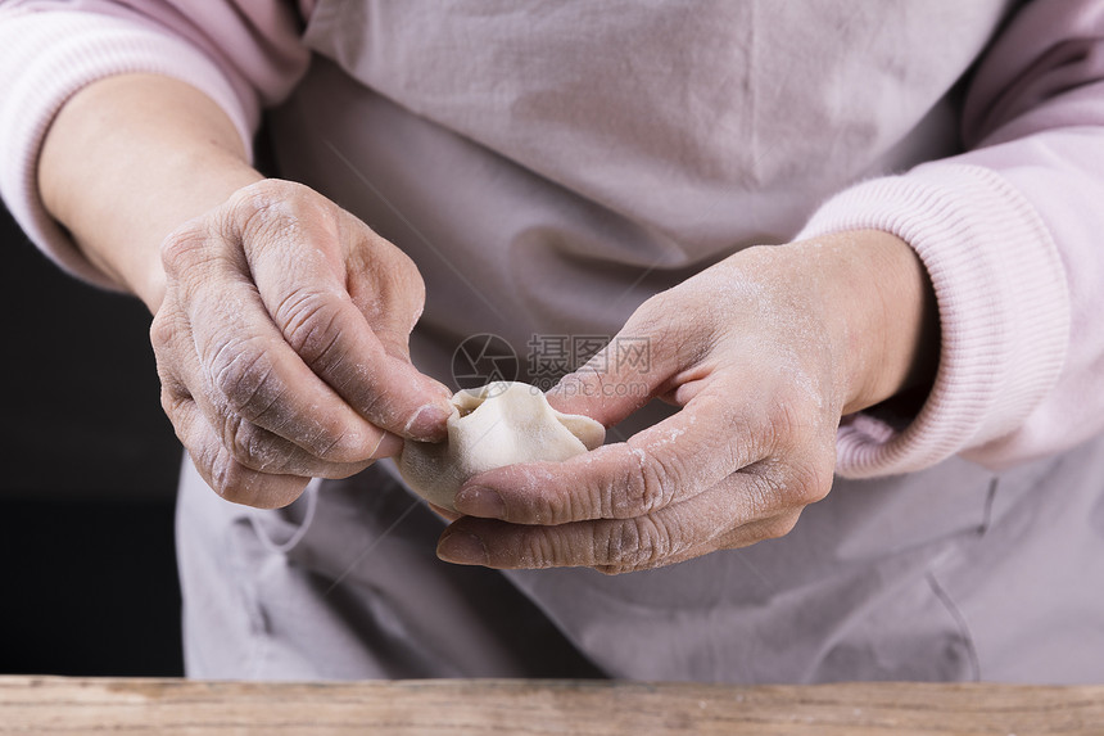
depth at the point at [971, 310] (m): 0.387
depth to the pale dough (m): 0.345
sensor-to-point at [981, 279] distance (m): 0.387
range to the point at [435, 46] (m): 0.413
